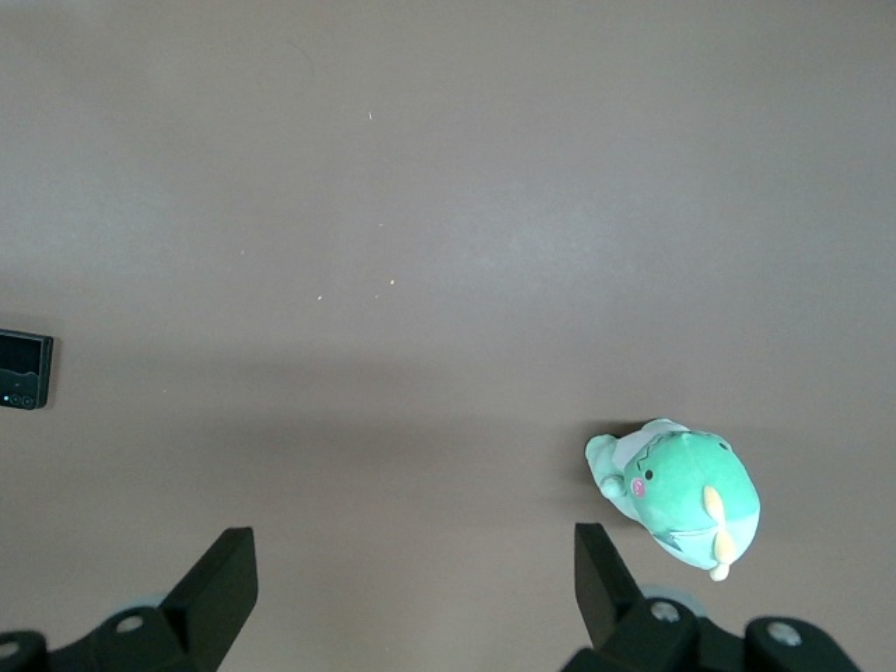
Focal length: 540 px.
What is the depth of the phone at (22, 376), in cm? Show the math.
True size: about 8.4 cm
Edges: (19, 407), (27, 333)
Apparent size = sqrt((27 - 19)^2 + (407 - 333)^2) = 74 px
Depth = focal length * true size / apparent size = 540 * 8.4 / 74 = 61.3 cm
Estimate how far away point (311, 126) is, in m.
0.581
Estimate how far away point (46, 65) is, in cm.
57.9
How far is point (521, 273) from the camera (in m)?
0.591
